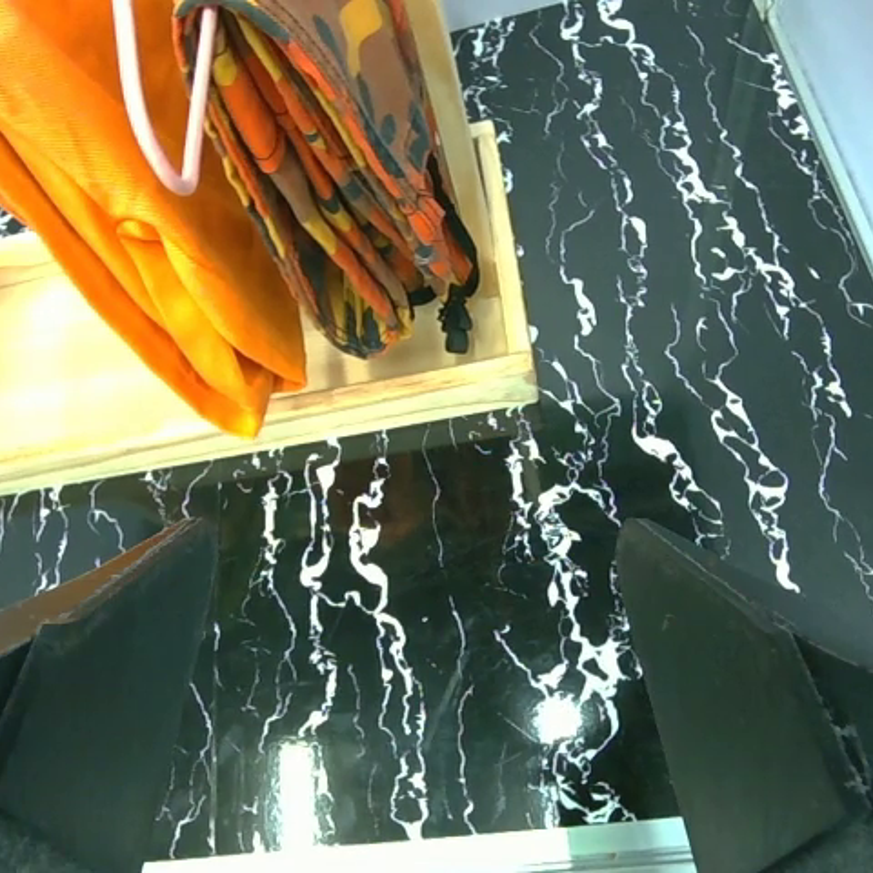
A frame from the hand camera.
Question: how far r the fingers from the patterned garment at 319,108
I need it in inches. Answer in a sentence.
Answer: The separation between the fingertips and the patterned garment at 319,108 measures 8.1 inches.

